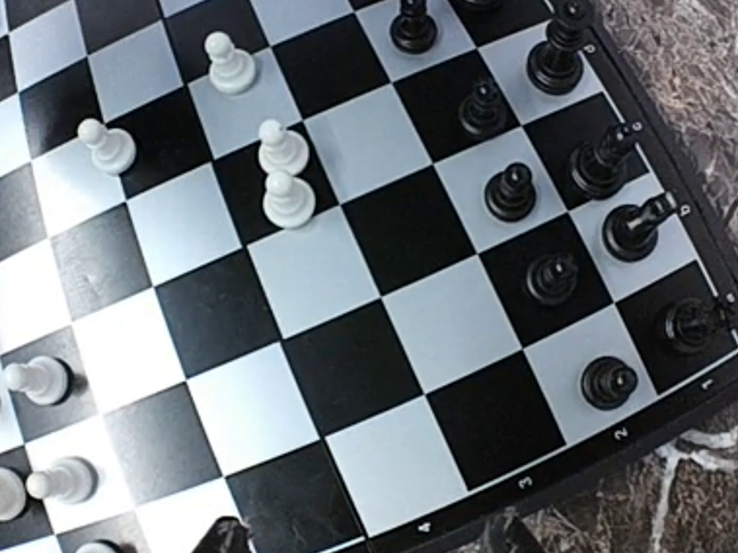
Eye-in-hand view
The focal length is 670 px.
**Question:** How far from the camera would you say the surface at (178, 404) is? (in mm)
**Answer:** around 197mm

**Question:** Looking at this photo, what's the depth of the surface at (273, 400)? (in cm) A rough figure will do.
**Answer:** around 20cm

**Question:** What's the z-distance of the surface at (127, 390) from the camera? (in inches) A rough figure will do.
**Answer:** around 8in

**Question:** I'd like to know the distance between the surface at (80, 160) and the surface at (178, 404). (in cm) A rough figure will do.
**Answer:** around 9cm

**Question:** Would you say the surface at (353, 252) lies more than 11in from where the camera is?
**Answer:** no

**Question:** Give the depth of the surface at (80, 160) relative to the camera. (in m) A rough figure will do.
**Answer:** around 0.22m

